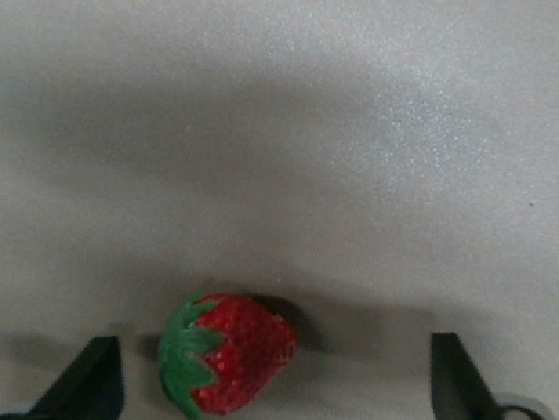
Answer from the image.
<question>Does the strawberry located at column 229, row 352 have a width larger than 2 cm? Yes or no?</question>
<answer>Yes.</answer>
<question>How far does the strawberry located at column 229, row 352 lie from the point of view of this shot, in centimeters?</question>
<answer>13.5 cm.</answer>
